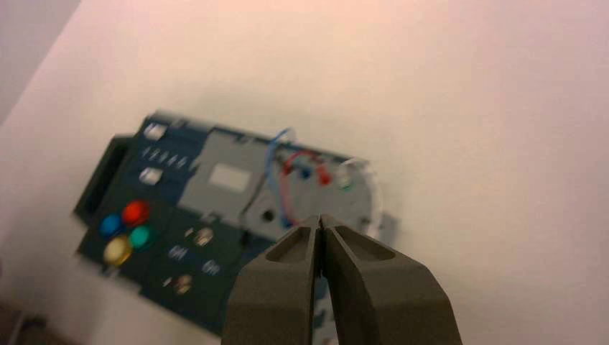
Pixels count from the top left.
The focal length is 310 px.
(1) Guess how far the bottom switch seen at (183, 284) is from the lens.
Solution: 33.6 cm
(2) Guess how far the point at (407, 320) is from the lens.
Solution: 6.9 cm
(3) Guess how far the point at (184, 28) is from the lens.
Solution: 58.0 cm
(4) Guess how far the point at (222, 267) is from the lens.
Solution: 33.0 cm
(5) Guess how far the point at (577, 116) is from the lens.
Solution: 36.5 cm
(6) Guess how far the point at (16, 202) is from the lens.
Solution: 54.0 cm
